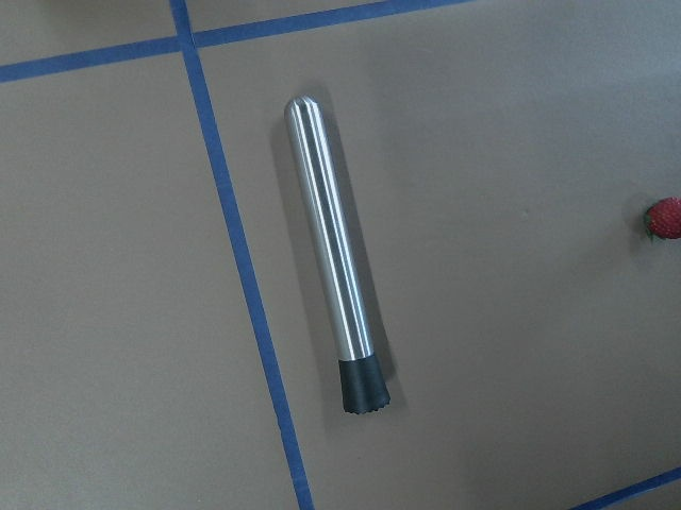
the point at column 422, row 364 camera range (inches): 14
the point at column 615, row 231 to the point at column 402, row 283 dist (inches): 7
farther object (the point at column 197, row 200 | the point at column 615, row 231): point at column 615, row 231
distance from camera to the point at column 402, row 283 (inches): 14
